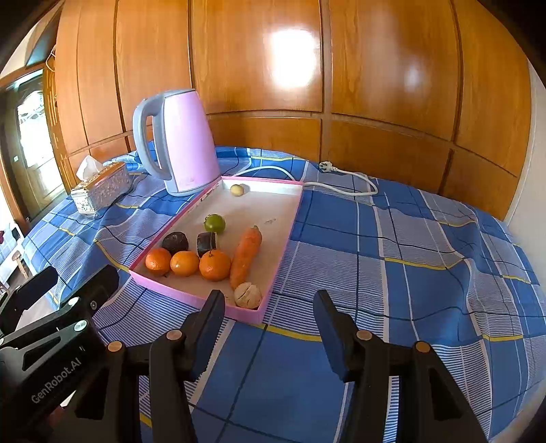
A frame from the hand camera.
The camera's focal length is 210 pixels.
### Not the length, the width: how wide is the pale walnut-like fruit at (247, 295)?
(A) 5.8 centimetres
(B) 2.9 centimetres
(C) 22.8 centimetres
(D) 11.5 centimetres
(B) 2.9 centimetres

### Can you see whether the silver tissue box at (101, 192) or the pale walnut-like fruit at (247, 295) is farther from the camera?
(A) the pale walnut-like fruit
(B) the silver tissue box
(B) the silver tissue box

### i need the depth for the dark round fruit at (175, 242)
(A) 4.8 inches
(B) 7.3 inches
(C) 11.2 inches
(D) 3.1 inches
(C) 11.2 inches

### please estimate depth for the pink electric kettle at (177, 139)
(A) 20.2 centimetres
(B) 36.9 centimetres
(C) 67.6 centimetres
(B) 36.9 centimetres

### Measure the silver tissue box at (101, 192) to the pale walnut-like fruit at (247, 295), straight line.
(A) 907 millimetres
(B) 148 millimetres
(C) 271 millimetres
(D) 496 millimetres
(D) 496 millimetres

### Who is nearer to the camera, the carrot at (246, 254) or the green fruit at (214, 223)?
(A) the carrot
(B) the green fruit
(A) the carrot

